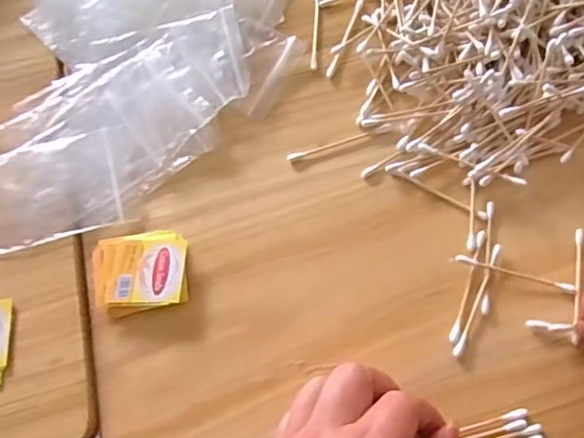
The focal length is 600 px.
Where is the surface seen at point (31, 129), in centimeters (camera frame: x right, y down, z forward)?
(-16.8, -6.0, 41.4)

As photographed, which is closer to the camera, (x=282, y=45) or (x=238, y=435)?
(x=238, y=435)

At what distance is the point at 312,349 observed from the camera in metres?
0.347

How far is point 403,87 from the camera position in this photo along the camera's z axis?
0.391 meters

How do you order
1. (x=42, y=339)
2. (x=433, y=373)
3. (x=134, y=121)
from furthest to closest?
(x=134, y=121) > (x=42, y=339) > (x=433, y=373)

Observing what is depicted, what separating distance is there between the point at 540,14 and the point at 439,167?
0.126 m

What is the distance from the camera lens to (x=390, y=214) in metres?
0.370

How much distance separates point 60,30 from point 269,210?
204mm

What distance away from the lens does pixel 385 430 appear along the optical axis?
0.880 feet

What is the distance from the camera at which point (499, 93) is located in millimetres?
372

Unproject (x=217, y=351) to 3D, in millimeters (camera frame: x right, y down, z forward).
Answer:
(-40, 75, 353)

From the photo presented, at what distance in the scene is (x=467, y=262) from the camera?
345mm

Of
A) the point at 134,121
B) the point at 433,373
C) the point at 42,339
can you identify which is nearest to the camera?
the point at 433,373

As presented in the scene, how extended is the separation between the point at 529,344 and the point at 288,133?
20.2cm

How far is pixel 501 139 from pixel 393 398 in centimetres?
18.5

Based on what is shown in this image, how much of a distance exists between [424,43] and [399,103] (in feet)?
0.153

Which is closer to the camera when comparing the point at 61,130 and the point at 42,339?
the point at 42,339

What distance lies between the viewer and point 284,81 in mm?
414

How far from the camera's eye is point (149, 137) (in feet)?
1.302

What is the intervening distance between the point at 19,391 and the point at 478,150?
0.302m

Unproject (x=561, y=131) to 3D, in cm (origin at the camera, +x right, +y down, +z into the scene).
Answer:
(17.7, -5.7, 36.8)

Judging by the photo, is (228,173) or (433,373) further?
(228,173)

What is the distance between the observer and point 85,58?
427mm
